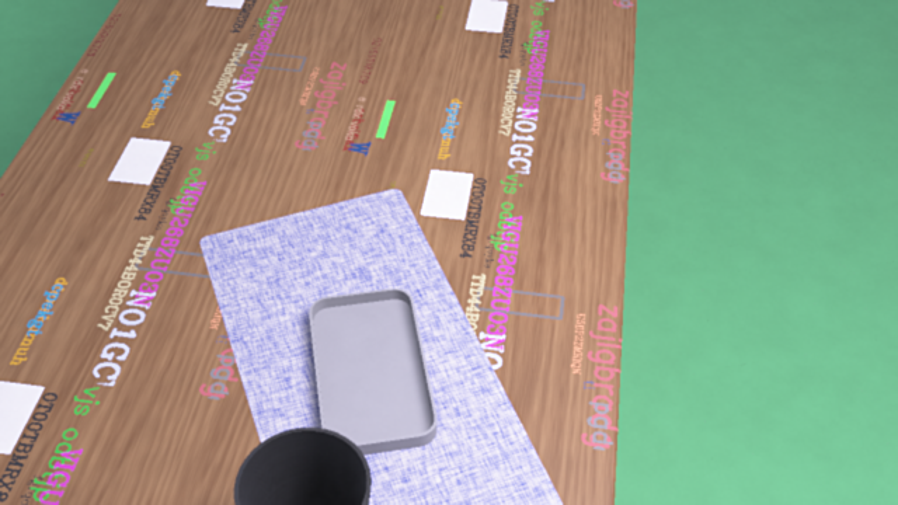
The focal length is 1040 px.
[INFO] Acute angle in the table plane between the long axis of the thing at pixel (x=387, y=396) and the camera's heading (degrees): 11
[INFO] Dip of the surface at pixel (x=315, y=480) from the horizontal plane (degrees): 83
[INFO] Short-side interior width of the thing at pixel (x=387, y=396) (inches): 3
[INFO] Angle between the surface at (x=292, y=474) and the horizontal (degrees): 83
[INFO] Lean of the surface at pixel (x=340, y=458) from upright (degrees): 7
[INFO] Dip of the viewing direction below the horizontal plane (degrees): 46
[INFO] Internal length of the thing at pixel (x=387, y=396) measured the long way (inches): 6
